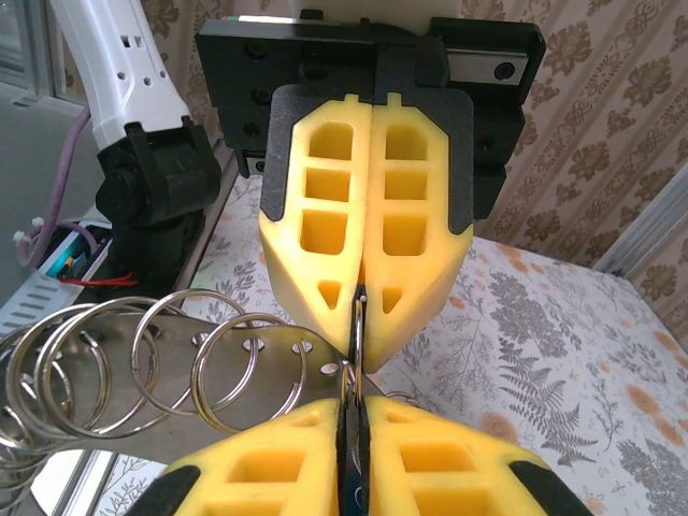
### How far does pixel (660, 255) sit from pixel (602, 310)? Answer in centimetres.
Approx. 22.0 centimetres

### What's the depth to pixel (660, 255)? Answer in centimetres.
Approx. 75.1 centimetres

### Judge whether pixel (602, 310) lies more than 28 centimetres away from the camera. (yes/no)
Yes

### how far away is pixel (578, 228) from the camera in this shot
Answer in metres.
Approx. 0.786 metres

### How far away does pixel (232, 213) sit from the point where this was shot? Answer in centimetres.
Approx. 53.4 centimetres

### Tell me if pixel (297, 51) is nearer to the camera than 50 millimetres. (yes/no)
No

